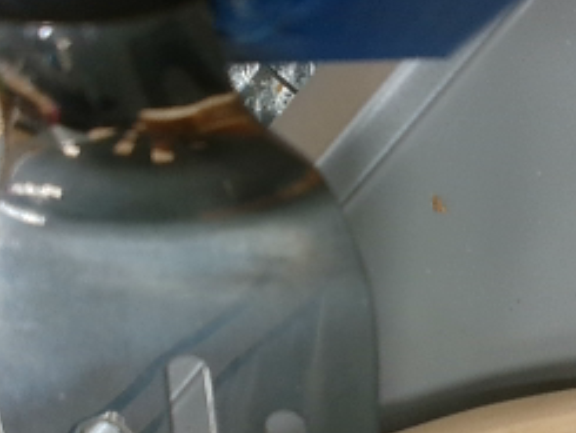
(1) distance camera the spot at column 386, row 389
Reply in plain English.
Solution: The spot at column 386, row 389 sits about 0.152 m away.
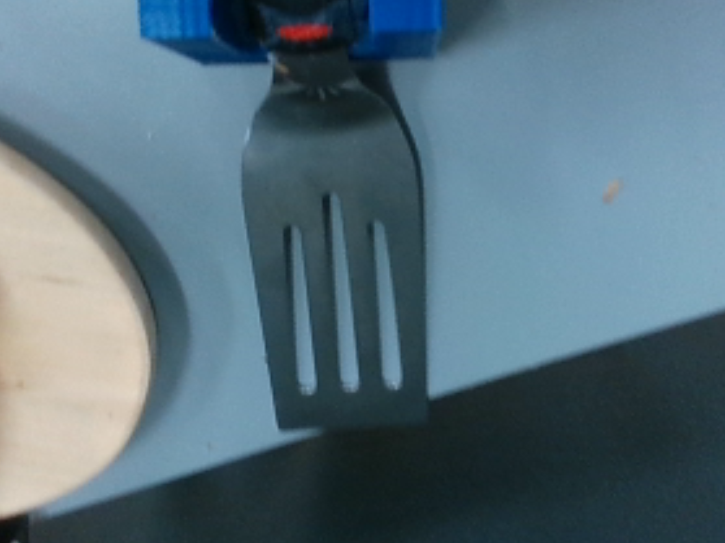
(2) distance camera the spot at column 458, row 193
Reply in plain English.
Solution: The spot at column 458, row 193 sits about 0.193 m away.
